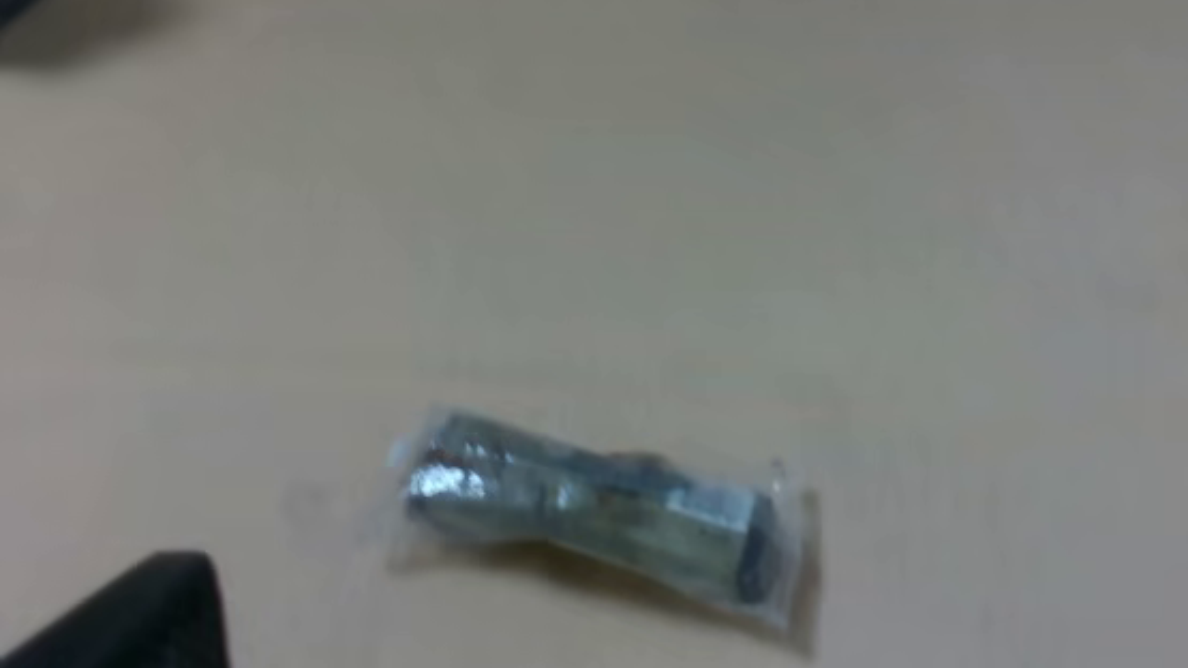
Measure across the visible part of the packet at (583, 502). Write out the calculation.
Physical size ~ 12.5 cm
Edge pixels: (404, 455), (799, 560)
Size in pixels = sqrt((799 - 404)**2 + (560 - 455)**2) = 409 px
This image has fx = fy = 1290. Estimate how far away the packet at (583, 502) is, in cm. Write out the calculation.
Depth = focal length * physical size / size in pixels = 1290 * 12.5 / 409 = 39.4 cm
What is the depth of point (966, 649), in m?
0.391
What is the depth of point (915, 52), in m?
0.563
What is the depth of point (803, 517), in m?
0.418
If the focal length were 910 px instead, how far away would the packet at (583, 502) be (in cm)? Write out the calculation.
Depth = focal length * physical size / size in pixels = 910 * 12.5 / 409 = 27.8 cm
